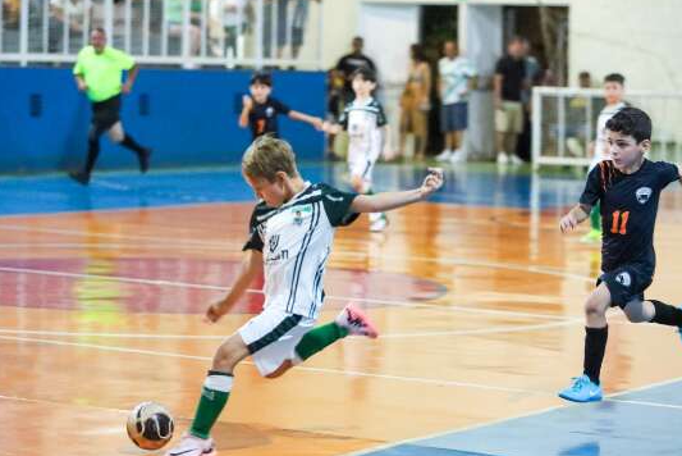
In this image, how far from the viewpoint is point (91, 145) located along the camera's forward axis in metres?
28.5

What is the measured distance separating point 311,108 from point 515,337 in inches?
912

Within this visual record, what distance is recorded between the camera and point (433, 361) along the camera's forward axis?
40.7ft

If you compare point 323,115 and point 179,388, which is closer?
point 179,388

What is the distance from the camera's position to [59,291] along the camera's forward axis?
15.9 metres

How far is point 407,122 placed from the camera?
3783cm

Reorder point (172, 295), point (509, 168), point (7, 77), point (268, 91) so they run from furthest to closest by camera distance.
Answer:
point (509, 168)
point (7, 77)
point (268, 91)
point (172, 295)

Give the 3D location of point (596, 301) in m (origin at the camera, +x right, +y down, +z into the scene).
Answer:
(1.57, 0.45, 10.96)

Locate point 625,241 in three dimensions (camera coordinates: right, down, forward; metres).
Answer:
(1.80, 0.09, 11.29)

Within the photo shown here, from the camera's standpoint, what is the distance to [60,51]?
101 feet

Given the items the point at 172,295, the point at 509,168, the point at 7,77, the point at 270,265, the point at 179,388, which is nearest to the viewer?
the point at 270,265

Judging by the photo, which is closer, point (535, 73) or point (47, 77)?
point (47, 77)

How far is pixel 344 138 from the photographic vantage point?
37.2 m

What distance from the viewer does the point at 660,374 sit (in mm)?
12084

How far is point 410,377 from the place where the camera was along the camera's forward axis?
1179 cm

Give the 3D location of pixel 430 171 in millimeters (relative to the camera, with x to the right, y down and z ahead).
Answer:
(448, -285, 8923)

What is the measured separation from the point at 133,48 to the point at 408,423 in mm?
22887

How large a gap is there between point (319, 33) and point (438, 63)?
2811 mm

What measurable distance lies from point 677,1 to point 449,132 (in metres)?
5.59

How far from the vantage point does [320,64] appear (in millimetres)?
37461

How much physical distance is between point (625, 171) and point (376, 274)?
645 centimetres

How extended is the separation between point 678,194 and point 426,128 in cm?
896
